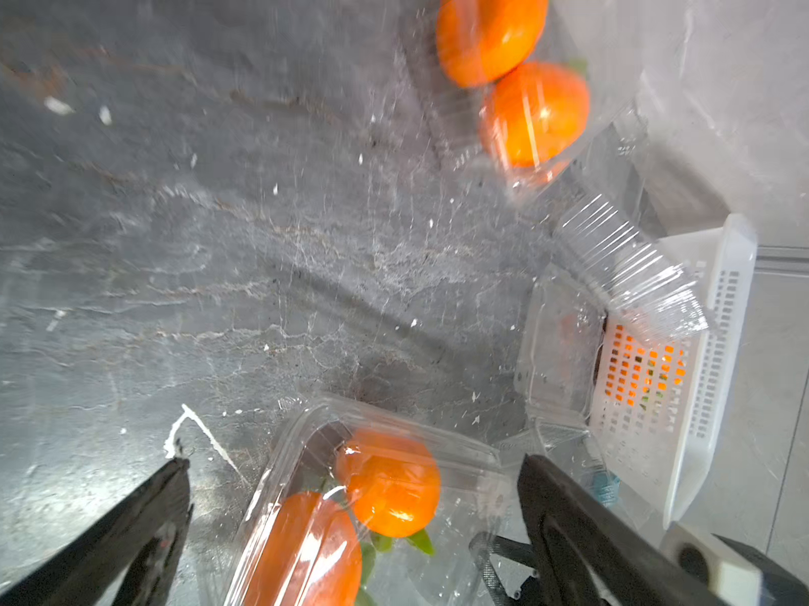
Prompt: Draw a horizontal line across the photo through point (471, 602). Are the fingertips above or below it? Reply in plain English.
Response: In the photo, the fingertips are above point (471, 602).

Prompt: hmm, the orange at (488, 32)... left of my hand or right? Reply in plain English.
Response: Right.

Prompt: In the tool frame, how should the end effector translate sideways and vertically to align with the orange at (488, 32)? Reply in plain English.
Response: It's 7 centimetres to the right and 12 centimetres up.

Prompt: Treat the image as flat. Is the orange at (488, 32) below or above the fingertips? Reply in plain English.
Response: In the image, the orange at (488, 32) is above the fingertips.

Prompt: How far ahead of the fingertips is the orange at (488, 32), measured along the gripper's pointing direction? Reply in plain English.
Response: 15 centimetres in the pointing direction.

